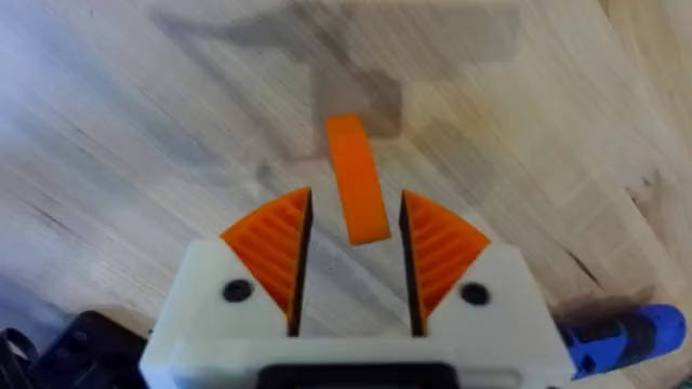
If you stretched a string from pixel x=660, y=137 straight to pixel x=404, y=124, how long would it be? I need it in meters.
Approx. 0.187m

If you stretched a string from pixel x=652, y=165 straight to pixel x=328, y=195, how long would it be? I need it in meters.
Approx. 0.239m

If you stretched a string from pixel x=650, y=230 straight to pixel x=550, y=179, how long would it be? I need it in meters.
Approx. 0.107m

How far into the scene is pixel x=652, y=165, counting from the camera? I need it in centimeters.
Approx. 29.0cm

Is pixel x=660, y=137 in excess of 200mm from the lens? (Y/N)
Y

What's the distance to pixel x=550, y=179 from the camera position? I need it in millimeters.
Approx. 284mm

